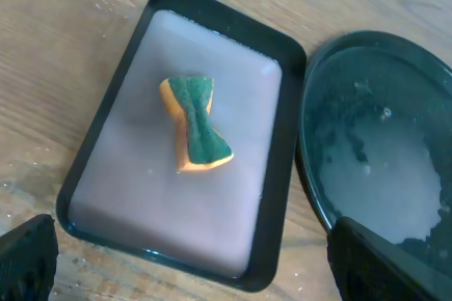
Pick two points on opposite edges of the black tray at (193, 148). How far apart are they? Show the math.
True size ≈ 26.5 cm
Edges: (158, 262), (236, 11)
Apparent size = √((236 - 158)² + (262 - 11)²) = 263 px
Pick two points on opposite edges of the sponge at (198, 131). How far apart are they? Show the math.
True size ≈ 8.9 cm
Edges: (186, 77), (207, 169)
Apparent size = √((207 - 186)² + (169 - 77)²) = 94 px
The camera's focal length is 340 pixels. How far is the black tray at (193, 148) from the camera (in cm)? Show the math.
Distance from the camera = focal length · true size / apparent size = 340 · 26.5 / 263 = 34.3 cm
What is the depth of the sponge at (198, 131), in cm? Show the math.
Distance from the camera = focal length · true size / apparent size = 340 · 8.9 / 94 = 32.2 cm
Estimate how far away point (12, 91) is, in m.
0.30
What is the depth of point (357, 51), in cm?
46.6
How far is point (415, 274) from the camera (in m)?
0.06
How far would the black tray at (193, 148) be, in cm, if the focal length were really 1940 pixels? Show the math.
Distance from the camera = focal length · true size / apparent size = 1940 · 26.5 / 263 = 195.5 cm
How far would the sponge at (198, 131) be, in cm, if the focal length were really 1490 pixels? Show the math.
Distance from the camera = focal length · true size / apparent size = 1490 · 8.9 / 94 = 141.1 cm
